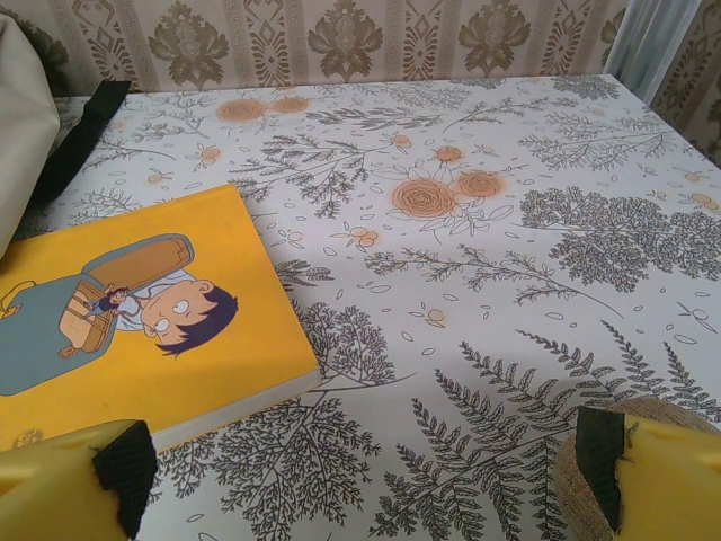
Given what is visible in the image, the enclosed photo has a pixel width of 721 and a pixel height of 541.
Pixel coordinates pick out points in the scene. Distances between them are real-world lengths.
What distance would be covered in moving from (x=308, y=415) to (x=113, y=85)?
1.216 ft

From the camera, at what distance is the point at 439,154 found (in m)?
0.315

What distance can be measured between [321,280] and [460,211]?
10.0 cm

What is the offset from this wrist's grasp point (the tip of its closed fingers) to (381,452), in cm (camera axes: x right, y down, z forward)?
(0.6, 3.6, 7.8)

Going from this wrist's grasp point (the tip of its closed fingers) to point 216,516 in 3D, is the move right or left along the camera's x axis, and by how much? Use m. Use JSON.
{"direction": "left", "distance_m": 0.054}

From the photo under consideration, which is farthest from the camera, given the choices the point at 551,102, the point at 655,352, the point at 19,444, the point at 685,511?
the point at 551,102

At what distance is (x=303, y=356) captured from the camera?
0.179m

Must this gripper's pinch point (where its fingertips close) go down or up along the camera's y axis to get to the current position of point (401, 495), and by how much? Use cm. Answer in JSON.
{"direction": "down", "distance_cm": 4.7}

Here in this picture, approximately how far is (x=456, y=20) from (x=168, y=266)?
345 mm

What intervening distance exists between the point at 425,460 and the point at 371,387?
0.123 feet

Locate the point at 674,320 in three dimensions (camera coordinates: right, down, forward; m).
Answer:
(0.153, 0.025, 0.215)

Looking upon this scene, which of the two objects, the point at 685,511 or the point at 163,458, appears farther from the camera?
the point at 163,458

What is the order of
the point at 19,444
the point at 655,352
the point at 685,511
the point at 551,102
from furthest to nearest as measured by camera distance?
the point at 551,102
the point at 655,352
the point at 19,444
the point at 685,511

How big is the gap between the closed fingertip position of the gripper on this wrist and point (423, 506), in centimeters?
8.4

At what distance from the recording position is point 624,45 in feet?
1.379

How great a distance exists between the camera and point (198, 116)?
354 mm

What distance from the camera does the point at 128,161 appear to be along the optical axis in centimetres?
31.0

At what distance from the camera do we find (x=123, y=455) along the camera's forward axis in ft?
0.271

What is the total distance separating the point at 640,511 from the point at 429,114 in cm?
32.7

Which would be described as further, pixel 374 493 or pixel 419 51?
pixel 419 51

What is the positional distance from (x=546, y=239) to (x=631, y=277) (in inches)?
1.89

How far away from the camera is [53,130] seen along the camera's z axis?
0.284 m

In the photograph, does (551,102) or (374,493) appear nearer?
(374,493)

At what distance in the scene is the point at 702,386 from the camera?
190mm

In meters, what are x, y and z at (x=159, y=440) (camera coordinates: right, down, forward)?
(-0.076, 0.063, 0.162)

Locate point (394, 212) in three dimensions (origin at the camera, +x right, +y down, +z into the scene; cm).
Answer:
(1.9, -3.5, 27.1)

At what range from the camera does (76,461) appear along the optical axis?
0.235 feet
